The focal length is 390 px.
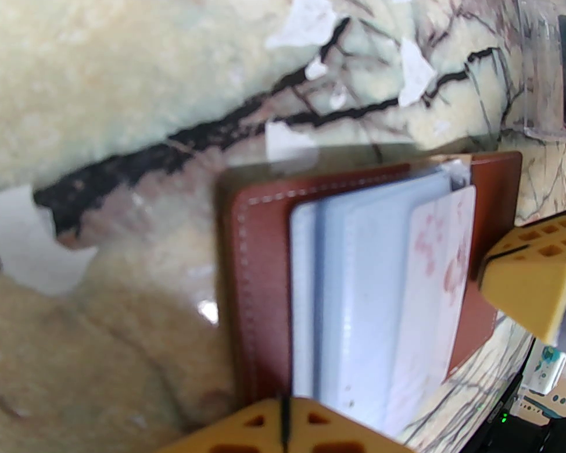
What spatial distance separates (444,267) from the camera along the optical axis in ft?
0.390

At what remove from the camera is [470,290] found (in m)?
0.146

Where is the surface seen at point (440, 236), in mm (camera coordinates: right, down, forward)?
(48, 3, 112)

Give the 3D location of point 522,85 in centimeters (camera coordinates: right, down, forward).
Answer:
(14.8, -8.6, 19.1)

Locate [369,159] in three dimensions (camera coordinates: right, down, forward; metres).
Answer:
(0.023, -0.018, 0.101)

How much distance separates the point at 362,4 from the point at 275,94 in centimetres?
4.0

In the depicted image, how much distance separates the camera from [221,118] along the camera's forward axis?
70mm

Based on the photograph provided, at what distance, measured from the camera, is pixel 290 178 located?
0.084 meters

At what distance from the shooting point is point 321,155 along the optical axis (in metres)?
0.089

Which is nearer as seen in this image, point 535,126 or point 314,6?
point 314,6

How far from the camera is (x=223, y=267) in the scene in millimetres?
77

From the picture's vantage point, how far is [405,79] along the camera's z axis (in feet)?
0.346

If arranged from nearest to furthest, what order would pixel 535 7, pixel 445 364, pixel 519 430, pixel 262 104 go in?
1. pixel 262 104
2. pixel 445 364
3. pixel 535 7
4. pixel 519 430

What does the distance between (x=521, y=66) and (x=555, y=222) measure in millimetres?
107

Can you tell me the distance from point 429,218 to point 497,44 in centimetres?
12.0

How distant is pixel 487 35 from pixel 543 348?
0.440 metres

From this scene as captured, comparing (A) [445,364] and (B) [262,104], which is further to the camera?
(A) [445,364]

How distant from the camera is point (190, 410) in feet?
0.258

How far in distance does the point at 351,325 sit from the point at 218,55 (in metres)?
0.066

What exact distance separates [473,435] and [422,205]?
339 mm

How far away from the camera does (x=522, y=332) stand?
13.21 inches

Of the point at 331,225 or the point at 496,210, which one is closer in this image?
the point at 331,225

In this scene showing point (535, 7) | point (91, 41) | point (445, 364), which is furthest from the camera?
point (535, 7)
